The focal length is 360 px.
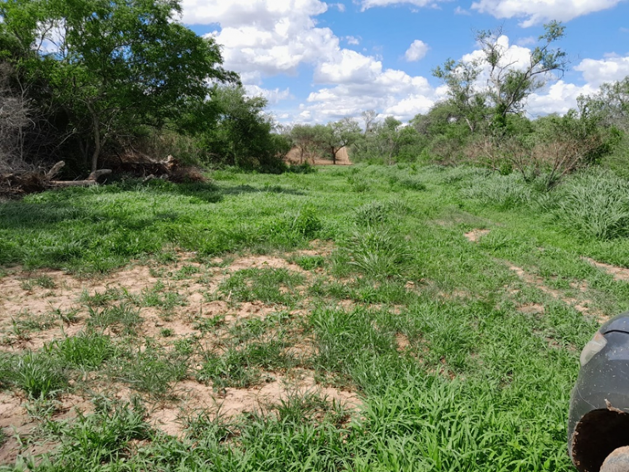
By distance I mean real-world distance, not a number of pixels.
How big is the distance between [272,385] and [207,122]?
12675 mm

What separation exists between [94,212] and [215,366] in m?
5.98

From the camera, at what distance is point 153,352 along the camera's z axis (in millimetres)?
2865

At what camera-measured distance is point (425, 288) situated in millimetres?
4340

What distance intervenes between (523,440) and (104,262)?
15.8 feet

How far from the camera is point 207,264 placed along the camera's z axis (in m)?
5.02

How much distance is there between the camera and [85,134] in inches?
504

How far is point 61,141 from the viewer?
40.0 ft

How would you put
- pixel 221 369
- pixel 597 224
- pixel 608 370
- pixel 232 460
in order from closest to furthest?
pixel 608 370 < pixel 232 460 < pixel 221 369 < pixel 597 224

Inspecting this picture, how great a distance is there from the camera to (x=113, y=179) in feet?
40.2

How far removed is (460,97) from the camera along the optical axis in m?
30.4

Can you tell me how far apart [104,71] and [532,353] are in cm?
1291

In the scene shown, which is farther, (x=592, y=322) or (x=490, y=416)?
(x=592, y=322)

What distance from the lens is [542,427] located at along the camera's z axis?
205cm

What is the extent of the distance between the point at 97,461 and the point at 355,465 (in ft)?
4.26

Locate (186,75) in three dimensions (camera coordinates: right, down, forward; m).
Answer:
(-4.27, -5.35, 12.19)

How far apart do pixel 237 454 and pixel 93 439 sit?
2.57 feet

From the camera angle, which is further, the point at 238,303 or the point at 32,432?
the point at 238,303

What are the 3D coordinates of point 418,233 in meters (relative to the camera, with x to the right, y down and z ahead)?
(1.92, -0.04, 6.74)

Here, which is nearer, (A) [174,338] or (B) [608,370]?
(B) [608,370]

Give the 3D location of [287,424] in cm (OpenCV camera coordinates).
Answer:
(-15, 109, 212)

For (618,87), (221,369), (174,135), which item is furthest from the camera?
(618,87)

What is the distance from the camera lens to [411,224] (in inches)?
293
